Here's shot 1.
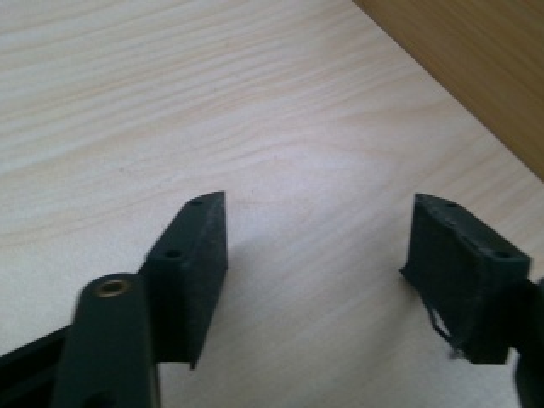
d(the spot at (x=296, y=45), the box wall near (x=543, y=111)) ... 9.6 cm
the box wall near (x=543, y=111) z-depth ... 11.0 cm
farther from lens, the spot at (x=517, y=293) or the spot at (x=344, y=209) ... the spot at (x=344, y=209)
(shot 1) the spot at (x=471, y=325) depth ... 6.8 cm
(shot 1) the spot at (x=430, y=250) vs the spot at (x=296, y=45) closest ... the spot at (x=430, y=250)
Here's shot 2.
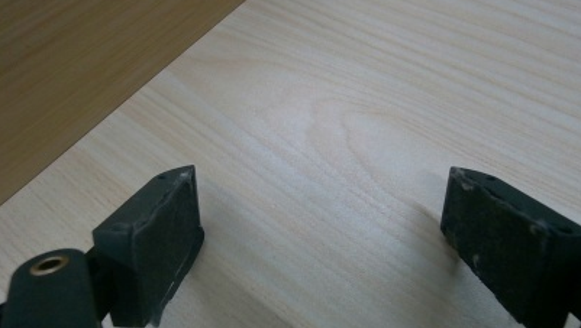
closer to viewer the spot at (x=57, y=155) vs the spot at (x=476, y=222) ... the spot at (x=476, y=222)
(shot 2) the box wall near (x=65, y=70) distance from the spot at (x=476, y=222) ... 13.0 cm
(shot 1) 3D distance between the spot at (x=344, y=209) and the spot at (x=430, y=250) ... 3.8 cm
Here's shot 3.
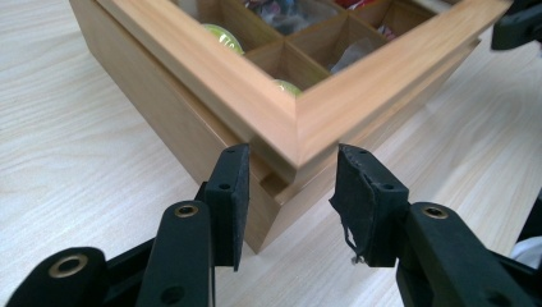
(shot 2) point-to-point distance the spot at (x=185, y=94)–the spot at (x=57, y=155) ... 5.2 cm
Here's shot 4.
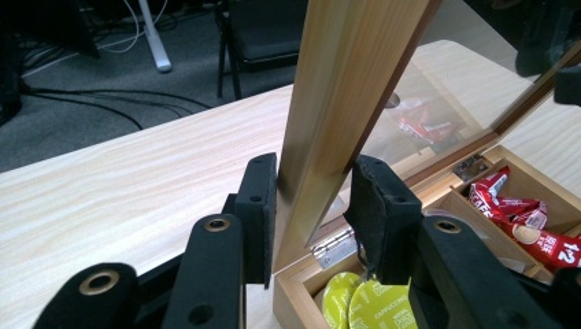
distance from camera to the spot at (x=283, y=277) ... 17.4 cm
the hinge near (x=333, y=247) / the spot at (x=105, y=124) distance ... 134.9 cm
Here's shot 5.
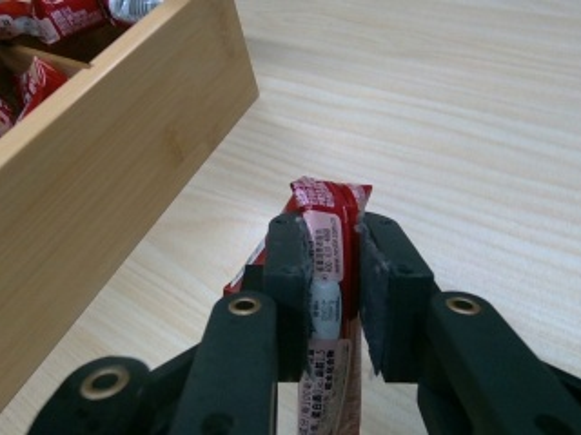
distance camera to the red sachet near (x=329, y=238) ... 8.9 cm
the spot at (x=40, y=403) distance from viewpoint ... 15.7 cm
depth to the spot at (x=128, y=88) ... 15.8 cm
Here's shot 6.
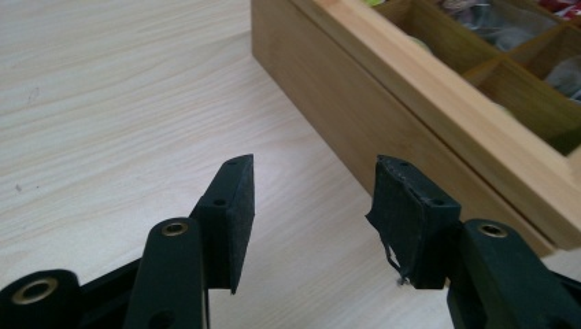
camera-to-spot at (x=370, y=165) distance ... 18.2 cm
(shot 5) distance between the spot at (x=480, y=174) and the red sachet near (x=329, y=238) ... 12.9 cm
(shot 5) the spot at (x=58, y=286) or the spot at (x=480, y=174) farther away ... the spot at (x=480, y=174)
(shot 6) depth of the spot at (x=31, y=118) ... 20.9 cm
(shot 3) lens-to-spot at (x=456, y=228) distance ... 6.3 cm
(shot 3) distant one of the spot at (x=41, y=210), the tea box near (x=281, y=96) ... the spot at (x=41, y=210)
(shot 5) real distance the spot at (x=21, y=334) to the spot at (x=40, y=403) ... 2.9 cm
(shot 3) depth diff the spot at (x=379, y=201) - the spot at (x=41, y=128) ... -12.1 cm
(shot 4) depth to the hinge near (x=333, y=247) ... 18.9 cm
